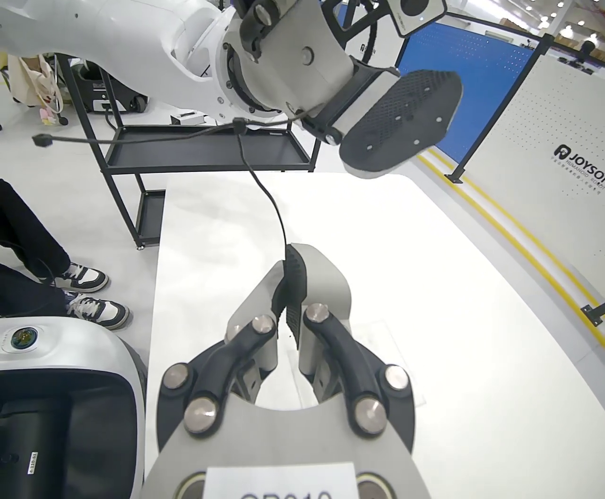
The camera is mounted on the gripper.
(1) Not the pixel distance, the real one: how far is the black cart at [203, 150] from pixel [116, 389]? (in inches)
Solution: Looks like 30.0 inches.
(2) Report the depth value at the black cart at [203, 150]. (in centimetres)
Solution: It's 85.6 centimetres away.
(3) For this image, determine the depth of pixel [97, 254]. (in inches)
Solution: Depth: 31.1 inches.
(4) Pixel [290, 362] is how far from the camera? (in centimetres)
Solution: That's 26.0 centimetres.
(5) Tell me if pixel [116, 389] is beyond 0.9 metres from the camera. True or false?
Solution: False
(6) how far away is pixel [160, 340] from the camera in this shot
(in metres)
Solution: Roughly 0.244 metres from the viewpoint.
